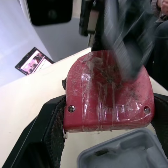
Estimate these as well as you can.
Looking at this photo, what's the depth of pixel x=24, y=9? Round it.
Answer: Approx. 12 centimeters.
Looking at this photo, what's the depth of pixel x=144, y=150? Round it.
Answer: Approx. 18 centimeters.
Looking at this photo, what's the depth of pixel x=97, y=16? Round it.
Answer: Approx. 11 centimeters.
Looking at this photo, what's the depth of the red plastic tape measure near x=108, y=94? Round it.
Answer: Approx. 8 centimeters.
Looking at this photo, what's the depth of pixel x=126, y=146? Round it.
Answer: Approx. 20 centimeters.
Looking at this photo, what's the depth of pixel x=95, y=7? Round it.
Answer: Approx. 10 centimeters.
